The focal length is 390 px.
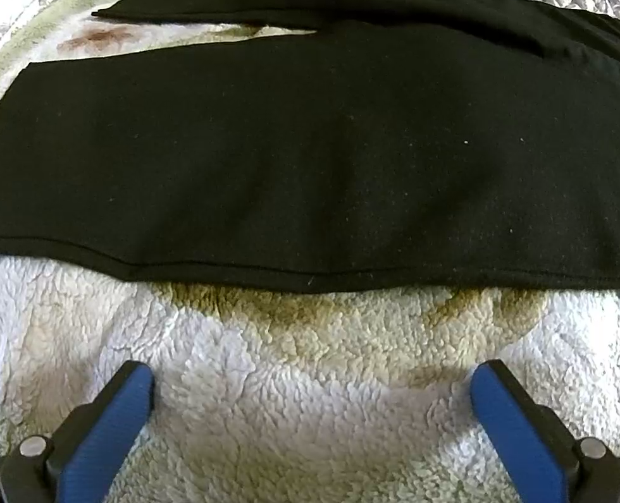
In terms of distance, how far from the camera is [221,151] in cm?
15.5

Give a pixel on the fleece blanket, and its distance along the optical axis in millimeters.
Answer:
(316, 449), 95 millimeters

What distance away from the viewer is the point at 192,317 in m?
0.12

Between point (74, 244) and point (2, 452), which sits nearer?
point (2, 452)

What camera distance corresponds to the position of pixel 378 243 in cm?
12.8

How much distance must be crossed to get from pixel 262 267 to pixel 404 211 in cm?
5.3

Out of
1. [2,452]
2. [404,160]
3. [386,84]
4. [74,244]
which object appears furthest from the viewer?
[386,84]

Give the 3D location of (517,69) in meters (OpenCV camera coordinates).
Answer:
(0.131, -0.115, 0.201)

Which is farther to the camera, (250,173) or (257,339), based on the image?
(250,173)

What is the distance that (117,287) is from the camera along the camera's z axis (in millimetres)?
122

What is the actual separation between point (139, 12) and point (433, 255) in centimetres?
30.1

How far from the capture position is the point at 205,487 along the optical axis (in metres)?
0.09

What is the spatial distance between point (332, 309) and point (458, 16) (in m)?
0.23

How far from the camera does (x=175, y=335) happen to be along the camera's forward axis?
0.11 meters

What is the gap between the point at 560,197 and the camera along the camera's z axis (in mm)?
140

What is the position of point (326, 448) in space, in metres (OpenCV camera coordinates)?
(0.004, 0.053, 0.095)

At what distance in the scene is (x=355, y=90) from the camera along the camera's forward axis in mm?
180

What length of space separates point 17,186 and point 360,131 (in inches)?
6.28
